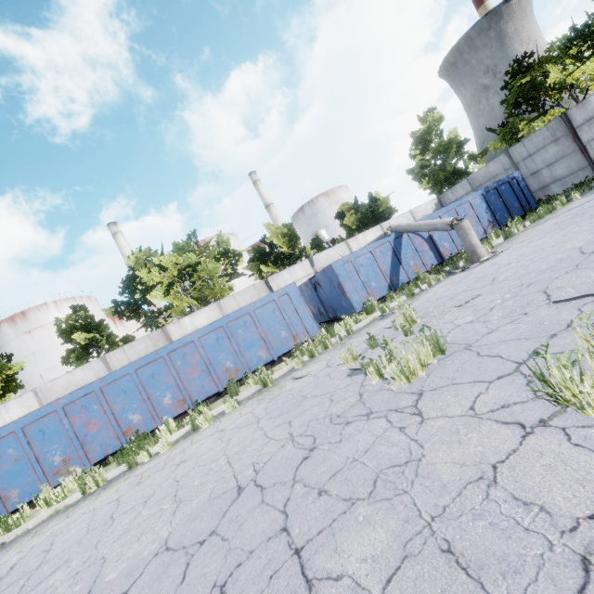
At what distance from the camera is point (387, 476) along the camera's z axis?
2.43 metres

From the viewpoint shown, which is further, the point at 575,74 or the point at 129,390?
the point at 575,74

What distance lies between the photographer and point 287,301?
1058cm

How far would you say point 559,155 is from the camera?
15367 mm

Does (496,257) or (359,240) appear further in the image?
(359,240)

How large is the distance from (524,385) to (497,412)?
1.39 feet

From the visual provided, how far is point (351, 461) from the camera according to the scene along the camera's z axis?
2863mm

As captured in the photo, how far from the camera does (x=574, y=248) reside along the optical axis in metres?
5.89

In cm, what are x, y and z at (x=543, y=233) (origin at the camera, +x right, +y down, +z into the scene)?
(739, -191, 891)

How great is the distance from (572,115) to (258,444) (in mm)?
20286

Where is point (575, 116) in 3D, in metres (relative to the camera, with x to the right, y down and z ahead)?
(13.40, -8.67, 14.27)

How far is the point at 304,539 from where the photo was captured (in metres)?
2.23

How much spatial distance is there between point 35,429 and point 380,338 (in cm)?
941

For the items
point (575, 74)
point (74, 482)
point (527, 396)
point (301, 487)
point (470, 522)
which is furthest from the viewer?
point (575, 74)

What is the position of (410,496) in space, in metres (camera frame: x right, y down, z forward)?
(0.81, 1.42, 2.12)

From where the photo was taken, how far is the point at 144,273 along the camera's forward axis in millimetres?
18406

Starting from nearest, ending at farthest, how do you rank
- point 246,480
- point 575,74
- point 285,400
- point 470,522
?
1. point 470,522
2. point 246,480
3. point 285,400
4. point 575,74

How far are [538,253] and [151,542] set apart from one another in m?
8.85

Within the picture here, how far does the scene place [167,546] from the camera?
3.06m

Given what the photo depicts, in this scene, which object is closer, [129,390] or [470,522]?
[470,522]

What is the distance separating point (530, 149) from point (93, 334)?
90.1ft

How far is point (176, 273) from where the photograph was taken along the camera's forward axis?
18.2 metres

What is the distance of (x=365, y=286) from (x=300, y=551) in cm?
987
